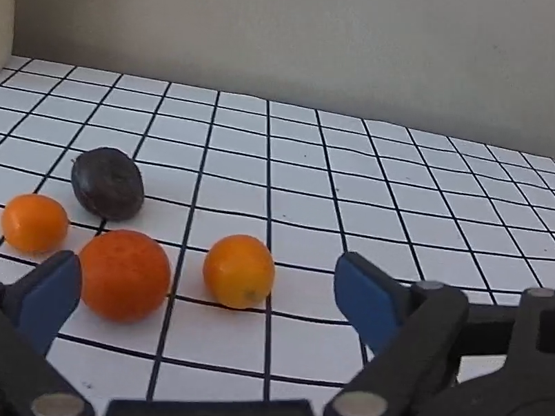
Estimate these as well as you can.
Tracing a straight line with your finger from the small orange fruit at <240, 262> toward the dark wrinkled fruit at <106, 181>, do you move right or left?
Left.
If the camera photo were rotated 360 degrees, which side of the dark wrinkled fruit at <106, 181> would the small orange fruit at <240, 262> appear on: left or right?
Right.
Rejecting the object shown lower in the frame, which of the dark wrinkled fruit at <106, 181> or the small orange fruit at <240, 262> would be chosen?
The dark wrinkled fruit.
Once the picture is rotated 180 degrees, which would have the larger top-origin y pixel value, the small orange fruit at <240, 262> or the dark wrinkled fruit at <106, 181>?
The dark wrinkled fruit.
